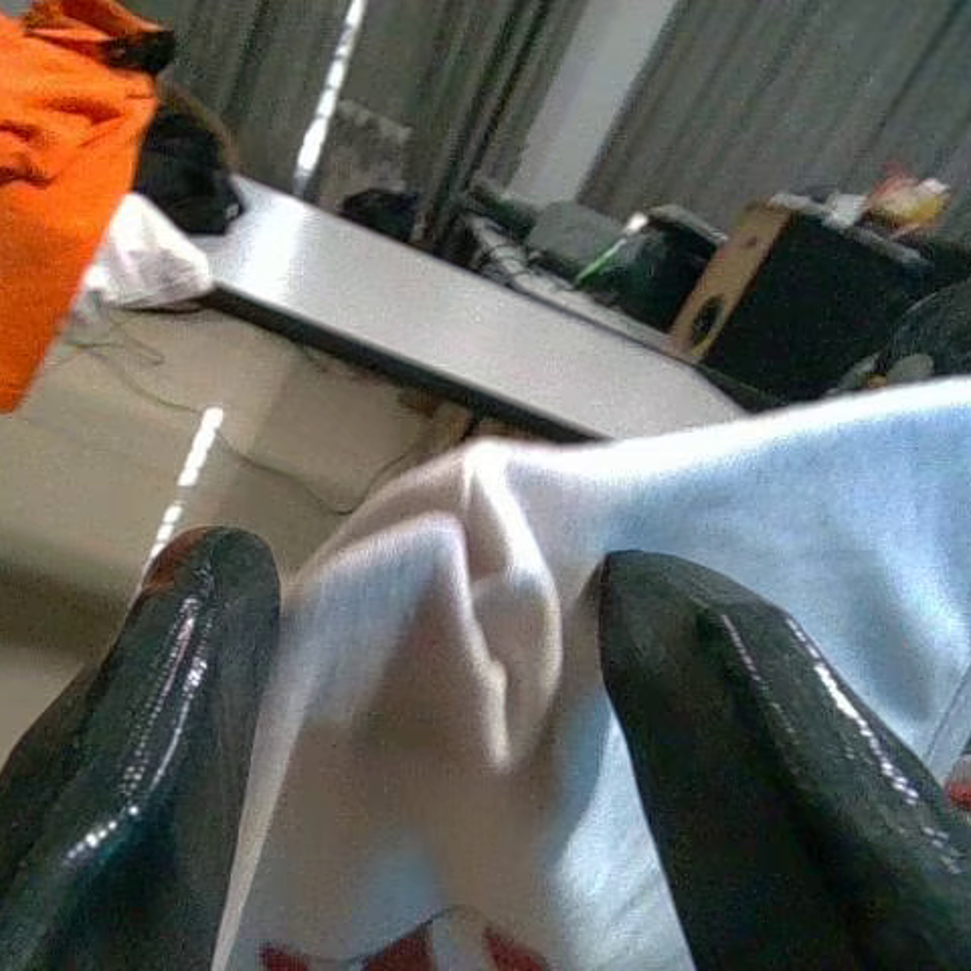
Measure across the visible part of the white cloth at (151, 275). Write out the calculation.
Physical size ≈ 8.6 cm
Opposite edges: (100, 251), (195, 296)
Apparent size = √((195 − 100)² + (296 − 251)²) = 105 px
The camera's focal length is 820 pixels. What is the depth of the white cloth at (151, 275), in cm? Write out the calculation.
Depth = focal length × physical size ÷ apparent size = 820 × 8.6 ÷ 105 = 67.2 cm
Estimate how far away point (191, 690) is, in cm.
6.8
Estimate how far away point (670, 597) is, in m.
0.086
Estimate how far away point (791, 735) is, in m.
0.064
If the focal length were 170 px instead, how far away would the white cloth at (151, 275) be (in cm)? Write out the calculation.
Depth = focal length × physical size ÷ apparent size = 170 × 8.6 ÷ 105 = 13.9 cm
